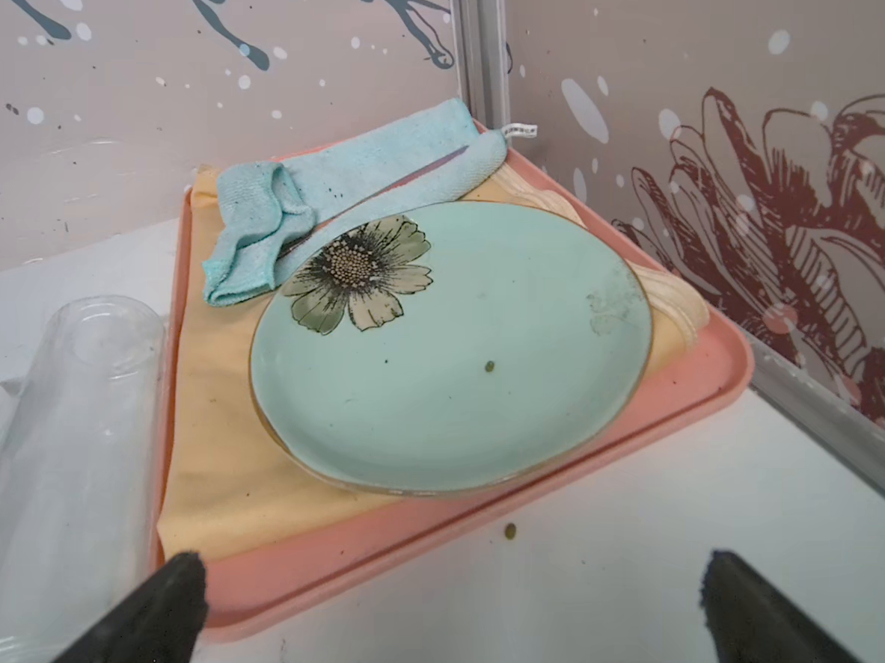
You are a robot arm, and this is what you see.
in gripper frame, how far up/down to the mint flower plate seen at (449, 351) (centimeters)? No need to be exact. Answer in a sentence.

Go 5 centimeters down.

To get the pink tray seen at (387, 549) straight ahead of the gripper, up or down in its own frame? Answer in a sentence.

In the end effector's frame, pointing straight at the pink tray seen at (387, 549) requires the gripper to move down.

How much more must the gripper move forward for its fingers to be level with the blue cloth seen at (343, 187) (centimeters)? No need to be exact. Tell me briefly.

34 centimeters along the approach axis.

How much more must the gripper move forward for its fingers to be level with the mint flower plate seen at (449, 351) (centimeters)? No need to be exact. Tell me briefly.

15 centimeters along the approach axis.

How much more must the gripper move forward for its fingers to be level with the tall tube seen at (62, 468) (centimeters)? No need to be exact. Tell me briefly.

12 centimeters along the approach axis.

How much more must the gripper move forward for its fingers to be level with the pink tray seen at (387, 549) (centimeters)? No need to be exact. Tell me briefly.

7 centimeters along the approach axis.

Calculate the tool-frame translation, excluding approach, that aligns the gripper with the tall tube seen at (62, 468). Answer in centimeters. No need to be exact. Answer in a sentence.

It's 19 centimeters to the left and 9 centimeters down in the gripper's frame.

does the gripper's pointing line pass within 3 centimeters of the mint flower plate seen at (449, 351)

no

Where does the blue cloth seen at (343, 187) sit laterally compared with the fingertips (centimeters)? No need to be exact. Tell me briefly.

Probably 9 centimeters to the left.

